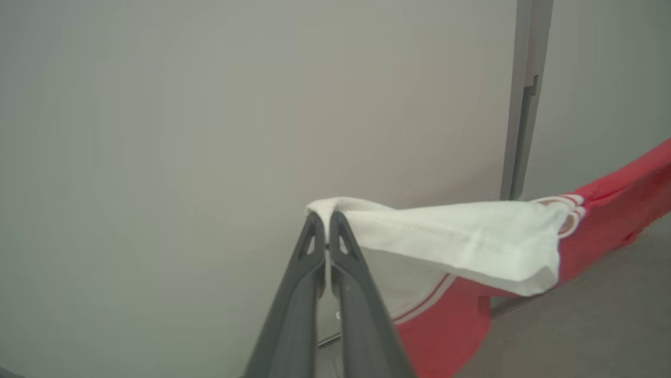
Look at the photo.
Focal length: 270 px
Looking at this photo, would you say point (180, 80) is nearer to the camera than point (248, 141)? Return a boolean.

True

From this vantage point, how far off is point (110, 301)? [inches]

13.1in

How far away does point (239, 169) sit from the point where this was shot? [inches]

12.5in

point (602, 292) vs point (97, 186), which is further away

Point (602, 292)

camera to point (408, 19) distance pls
[inches]

12.2in

